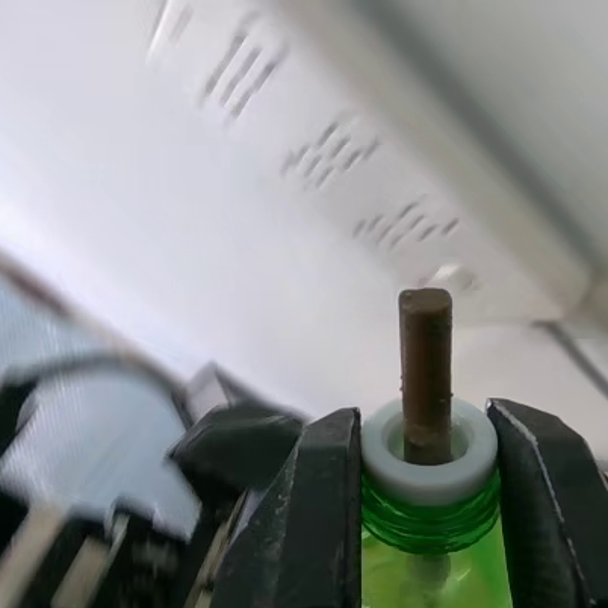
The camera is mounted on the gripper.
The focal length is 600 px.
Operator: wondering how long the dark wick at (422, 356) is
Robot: 2.7 centimeters, roughly.
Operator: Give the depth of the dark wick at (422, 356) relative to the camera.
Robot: Around 8.2 centimeters.
